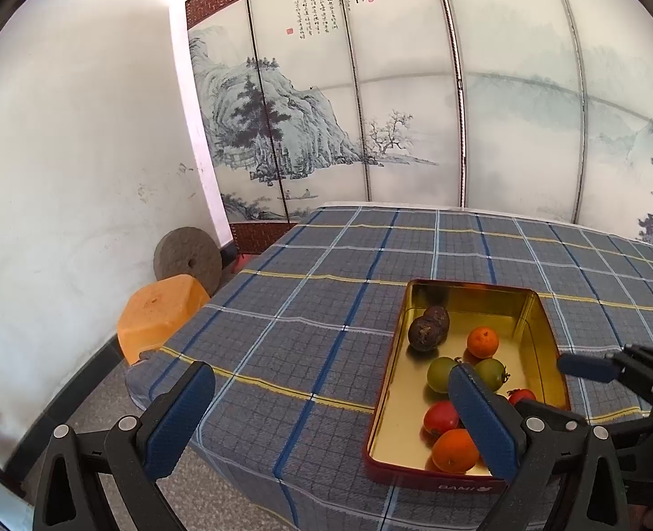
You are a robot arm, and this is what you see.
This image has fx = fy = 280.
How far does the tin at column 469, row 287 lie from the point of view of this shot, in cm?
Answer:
The tin at column 469, row 287 sits 32.7 cm from the camera.
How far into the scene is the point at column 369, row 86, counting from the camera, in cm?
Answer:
The image puts the point at column 369, row 86 at a depth of 105.8 cm.
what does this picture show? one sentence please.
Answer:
black gripper jaws with blue pads reach toward a table with a checked cloth and a gold-lined red tray of fruit, with a painted landscape screen behind it.
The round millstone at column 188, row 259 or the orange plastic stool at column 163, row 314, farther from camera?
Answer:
Of the round millstone at column 188, row 259 and the orange plastic stool at column 163, row 314, the more distant from the viewpoint is the round millstone.
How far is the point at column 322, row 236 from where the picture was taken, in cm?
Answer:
The camera is separated from the point at column 322, row 236 by 62.7 cm.
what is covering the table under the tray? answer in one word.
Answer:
tablecloth
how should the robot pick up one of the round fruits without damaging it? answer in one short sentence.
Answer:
close the gripper gently around its sides and lift it straight up without squeezing hard.
